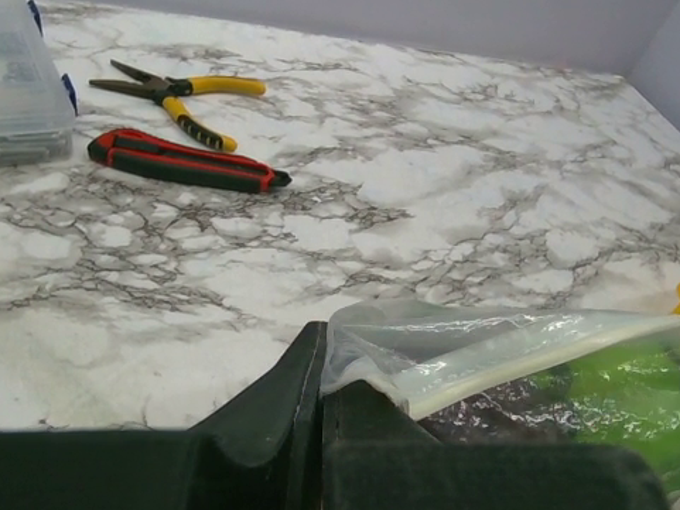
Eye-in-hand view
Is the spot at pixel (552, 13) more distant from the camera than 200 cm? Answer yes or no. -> No
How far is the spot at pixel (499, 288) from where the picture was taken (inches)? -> 19 in
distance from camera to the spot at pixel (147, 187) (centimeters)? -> 44 cm
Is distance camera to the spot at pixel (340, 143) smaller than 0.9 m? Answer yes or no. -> Yes
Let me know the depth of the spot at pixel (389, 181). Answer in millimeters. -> 540 mm
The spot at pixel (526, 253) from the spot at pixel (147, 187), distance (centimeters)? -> 34 cm
